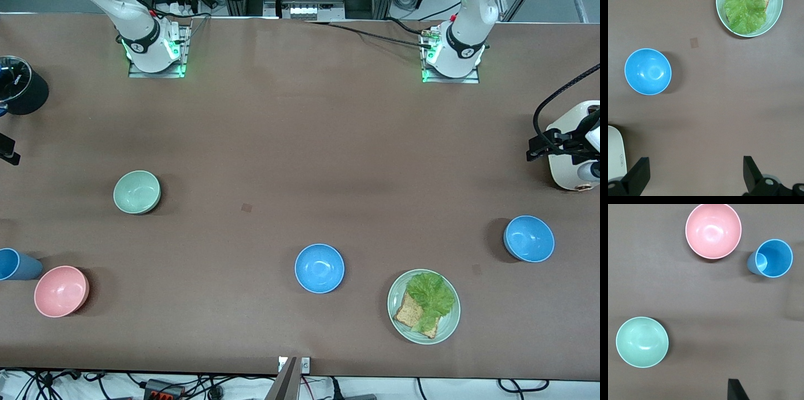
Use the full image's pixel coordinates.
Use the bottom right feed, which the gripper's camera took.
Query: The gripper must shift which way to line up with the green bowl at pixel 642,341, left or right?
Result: I'm going with left.
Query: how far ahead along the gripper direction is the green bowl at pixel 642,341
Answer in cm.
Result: 40.6 centimetres.
